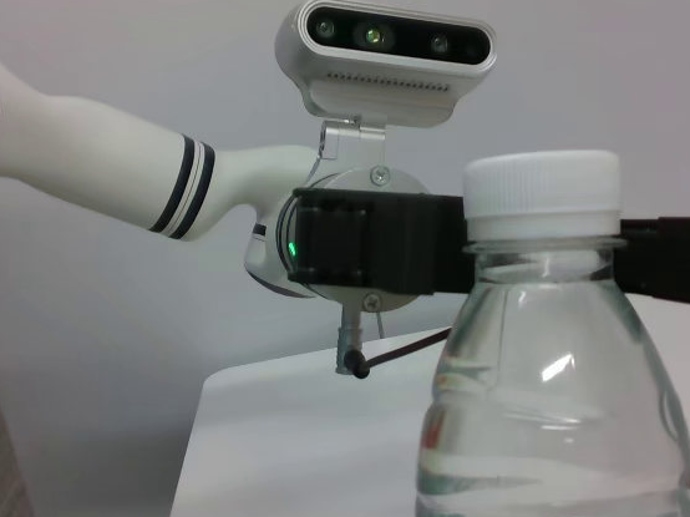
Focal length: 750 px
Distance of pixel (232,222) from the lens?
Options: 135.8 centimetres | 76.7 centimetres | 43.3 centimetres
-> 76.7 centimetres
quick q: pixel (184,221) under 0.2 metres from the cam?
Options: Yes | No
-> No
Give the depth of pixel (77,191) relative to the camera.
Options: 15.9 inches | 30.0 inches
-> 15.9 inches
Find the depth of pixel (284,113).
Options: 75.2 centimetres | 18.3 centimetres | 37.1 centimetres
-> 75.2 centimetres
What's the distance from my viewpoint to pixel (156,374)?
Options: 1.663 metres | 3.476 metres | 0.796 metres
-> 0.796 metres
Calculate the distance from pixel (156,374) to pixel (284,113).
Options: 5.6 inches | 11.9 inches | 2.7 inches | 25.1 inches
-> 11.9 inches
